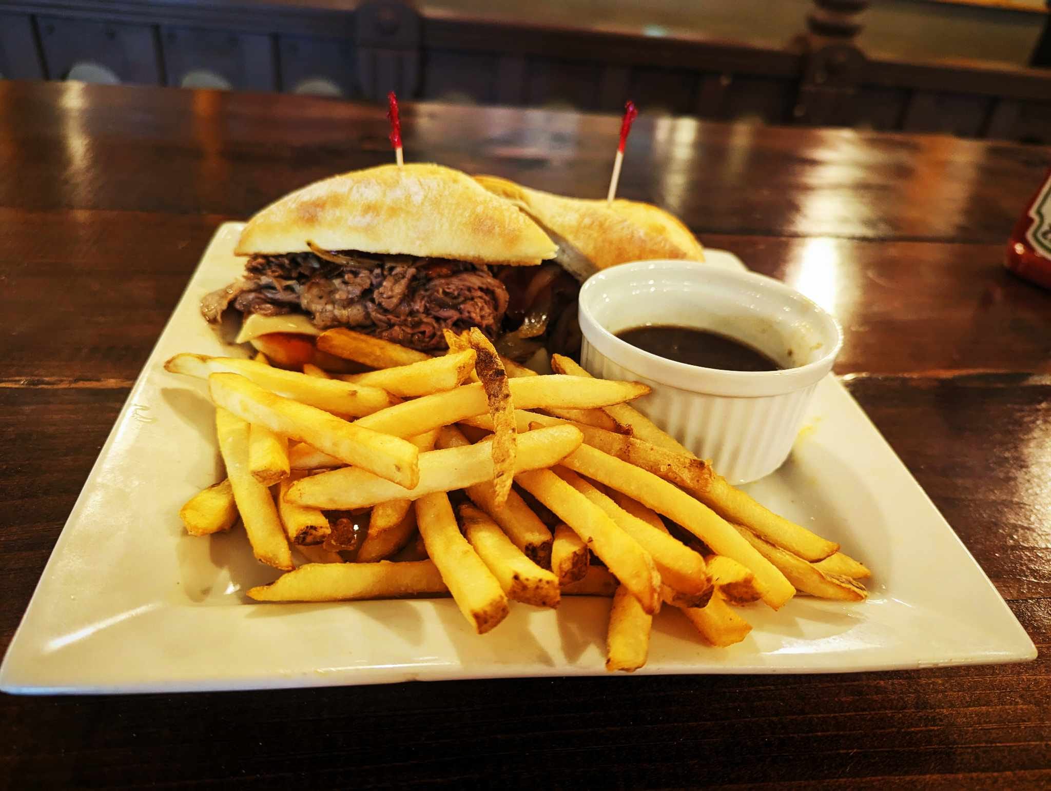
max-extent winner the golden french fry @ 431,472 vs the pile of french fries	the pile of french fries
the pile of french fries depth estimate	230 millimeters
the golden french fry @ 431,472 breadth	9 millimeters
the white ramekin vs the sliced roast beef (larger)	the sliced roast beef
